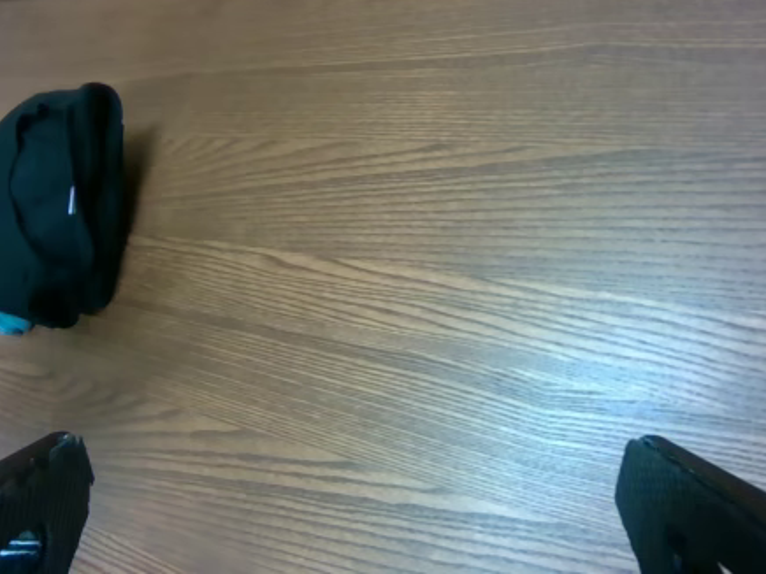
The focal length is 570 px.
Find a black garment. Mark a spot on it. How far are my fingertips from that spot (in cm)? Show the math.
Where the fingertips would meet: pixel (351, 464), depth ≈ 9.5 cm
Black garment: pixel (36, 225), depth ≈ 56.5 cm
Forward = object depth − fingertip depth = 56.5 − 9.5 = 47.0 cm
Right of the fingertips ≈ -31.6 cm
Down from the fingertips ≈ -6.5 cm
Distance = √(forward² + right² + down²) = √(47.0² + (-31.6)² + (-6.5)²) = 57.0 cm
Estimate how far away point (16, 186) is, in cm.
58.5
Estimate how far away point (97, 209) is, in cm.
58.0
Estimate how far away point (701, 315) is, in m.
0.388
